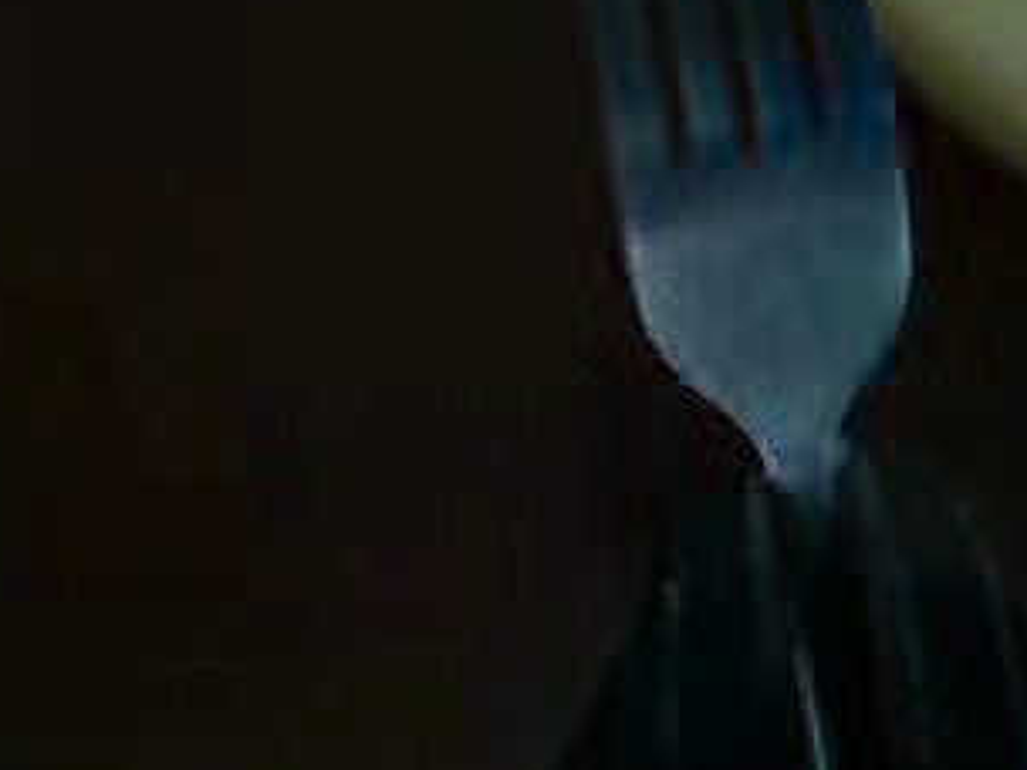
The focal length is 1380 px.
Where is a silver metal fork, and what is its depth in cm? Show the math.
Location: (758, 177)
Edge pixels: (603, 101), (883, 53)
Size in pixels = √((883 − 603)² + (101 − 53)²) = 284 px
Actual size ≈ 2.5 cm
Depth = focal length × actual size / size in pixels = 1380 × 2.5 / 284 = 12.1 cm
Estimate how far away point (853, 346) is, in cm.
10.8
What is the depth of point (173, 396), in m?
0.174
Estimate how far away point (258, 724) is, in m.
0.151
